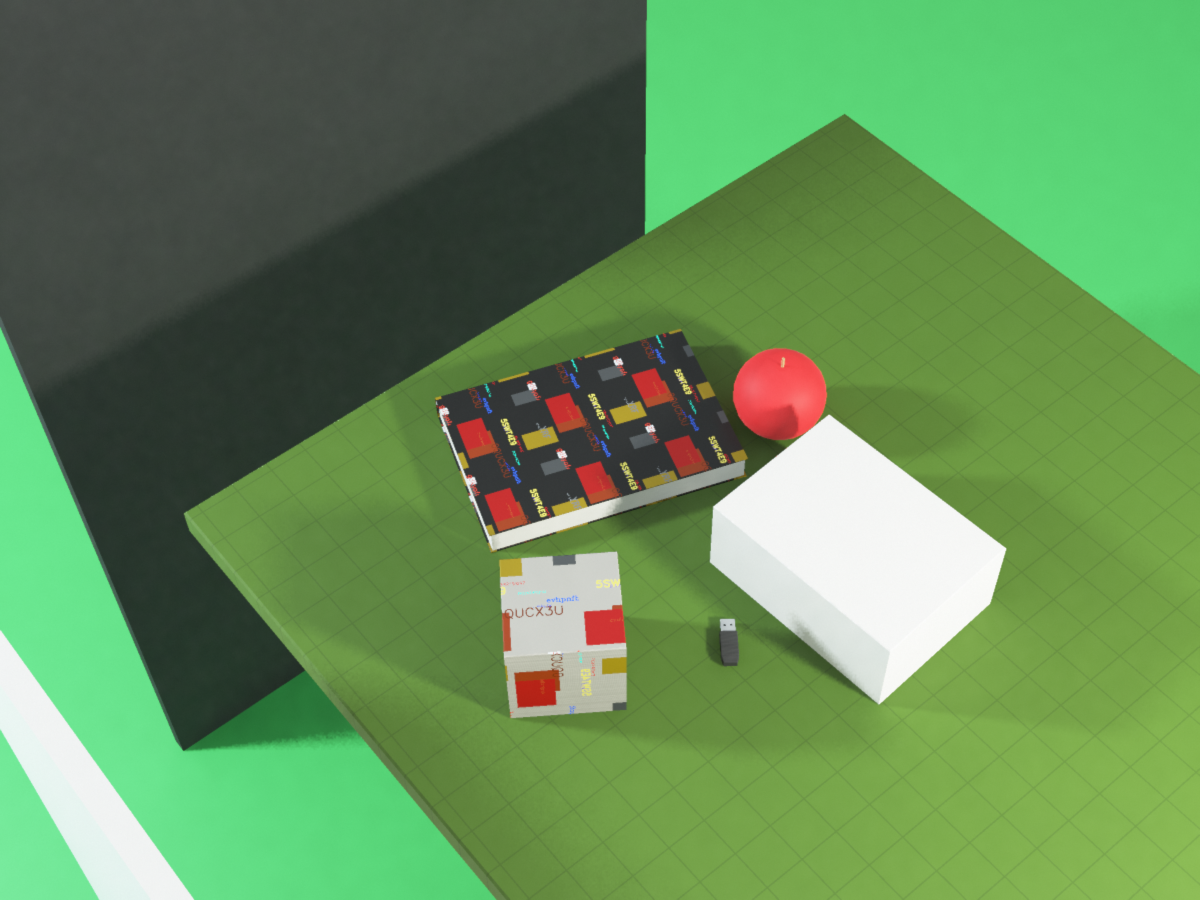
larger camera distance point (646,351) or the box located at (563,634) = point (646,351)
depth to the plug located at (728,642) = 1.4m
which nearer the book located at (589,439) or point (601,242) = the book located at (589,439)
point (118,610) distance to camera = 2.5m
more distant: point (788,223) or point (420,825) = point (420,825)
